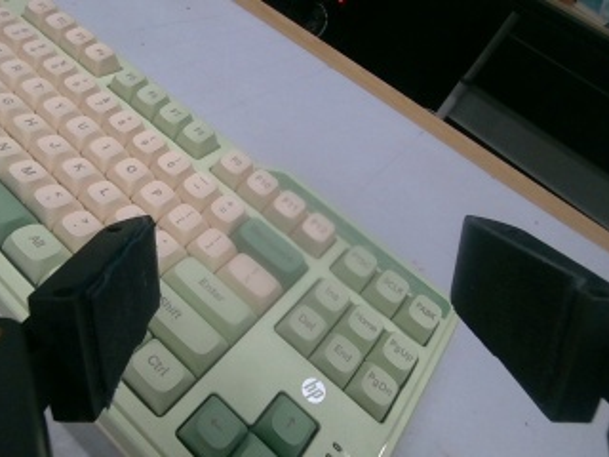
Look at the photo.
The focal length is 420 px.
In this image, the depth of the spot at (480, 132) is roughly 160.5 centimetres.
The depth of the spot at (587, 433) is 24.6 centimetres.
The spot at (478, 75) lies at roughly 152.7 centimetres from the camera.
